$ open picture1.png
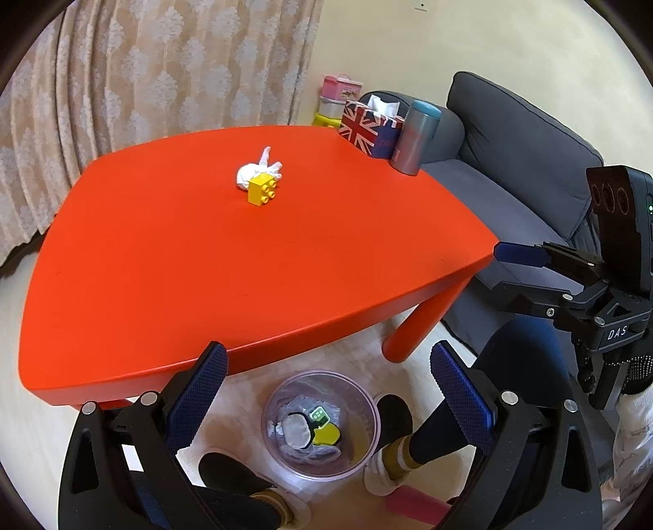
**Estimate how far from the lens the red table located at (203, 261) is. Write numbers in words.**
Twenty-two centimetres

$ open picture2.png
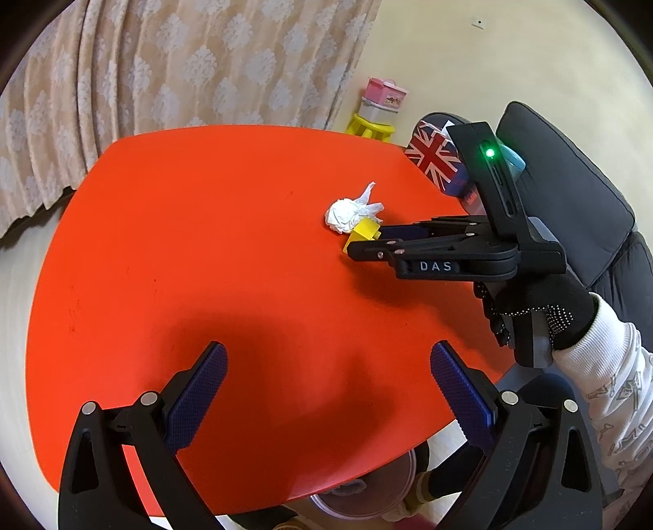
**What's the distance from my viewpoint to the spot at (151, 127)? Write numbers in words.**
Sixty-eight centimetres

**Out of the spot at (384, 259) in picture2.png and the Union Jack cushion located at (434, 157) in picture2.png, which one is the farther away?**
The Union Jack cushion located at (434, 157) in picture2.png

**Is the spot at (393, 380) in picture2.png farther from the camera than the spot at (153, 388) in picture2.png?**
Yes

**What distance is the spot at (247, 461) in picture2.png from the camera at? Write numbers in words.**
Twelve centimetres

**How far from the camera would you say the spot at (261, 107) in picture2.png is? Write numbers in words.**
Ninety-five centimetres

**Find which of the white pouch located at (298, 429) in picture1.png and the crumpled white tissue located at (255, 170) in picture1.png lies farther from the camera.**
The white pouch

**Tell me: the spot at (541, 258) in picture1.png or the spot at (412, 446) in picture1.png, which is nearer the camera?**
The spot at (541, 258) in picture1.png

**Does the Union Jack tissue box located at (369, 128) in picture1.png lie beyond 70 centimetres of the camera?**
No

